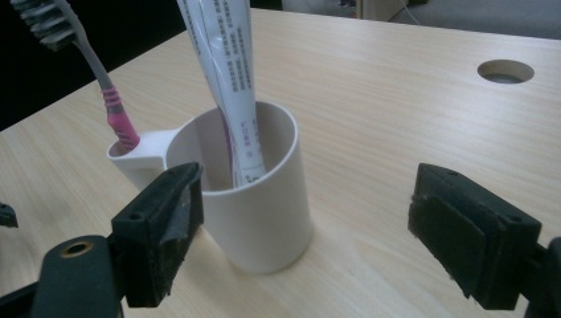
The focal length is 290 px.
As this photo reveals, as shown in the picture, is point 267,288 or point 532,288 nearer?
point 532,288

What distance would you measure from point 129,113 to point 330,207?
318 mm

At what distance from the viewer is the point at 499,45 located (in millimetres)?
347

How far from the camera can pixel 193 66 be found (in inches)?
18.12

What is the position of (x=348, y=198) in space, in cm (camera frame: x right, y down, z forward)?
(5.6, 3.2, 23.5)

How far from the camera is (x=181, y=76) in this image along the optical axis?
44.6cm

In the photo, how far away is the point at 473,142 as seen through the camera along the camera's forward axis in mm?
252

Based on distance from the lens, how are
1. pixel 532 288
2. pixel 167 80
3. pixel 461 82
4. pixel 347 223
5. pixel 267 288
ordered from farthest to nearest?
pixel 167 80
pixel 461 82
pixel 347 223
pixel 267 288
pixel 532 288

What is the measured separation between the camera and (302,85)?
0.365m

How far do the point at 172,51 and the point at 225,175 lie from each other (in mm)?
409

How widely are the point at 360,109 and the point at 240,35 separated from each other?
196 mm

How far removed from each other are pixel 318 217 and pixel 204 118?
0.115 metres

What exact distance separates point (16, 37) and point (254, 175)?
550 mm

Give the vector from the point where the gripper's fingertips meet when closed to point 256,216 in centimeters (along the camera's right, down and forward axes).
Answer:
(-2.2, 2.5, 4.7)

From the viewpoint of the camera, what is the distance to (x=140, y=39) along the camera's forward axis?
595mm

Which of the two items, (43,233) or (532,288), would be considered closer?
(532,288)

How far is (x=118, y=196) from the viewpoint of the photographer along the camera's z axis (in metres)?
0.289

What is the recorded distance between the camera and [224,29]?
14.6cm

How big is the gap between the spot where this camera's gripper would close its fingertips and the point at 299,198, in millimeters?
66

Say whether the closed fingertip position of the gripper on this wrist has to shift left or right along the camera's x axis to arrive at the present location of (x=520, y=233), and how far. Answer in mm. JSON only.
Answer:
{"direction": "right", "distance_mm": 44}

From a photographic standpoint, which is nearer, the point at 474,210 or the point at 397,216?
the point at 474,210

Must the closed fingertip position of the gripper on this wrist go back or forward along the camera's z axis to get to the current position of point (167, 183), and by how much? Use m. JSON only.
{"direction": "back", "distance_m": 0.031}

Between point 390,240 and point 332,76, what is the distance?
0.231 m

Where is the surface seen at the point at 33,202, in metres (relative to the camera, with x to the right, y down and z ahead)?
(-0.266, 0.047, 0.308)

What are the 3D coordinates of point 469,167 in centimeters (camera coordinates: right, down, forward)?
(15.5, 0.7, 23.5)

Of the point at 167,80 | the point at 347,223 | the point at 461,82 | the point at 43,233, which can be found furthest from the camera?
the point at 167,80

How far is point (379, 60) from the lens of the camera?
1.222ft
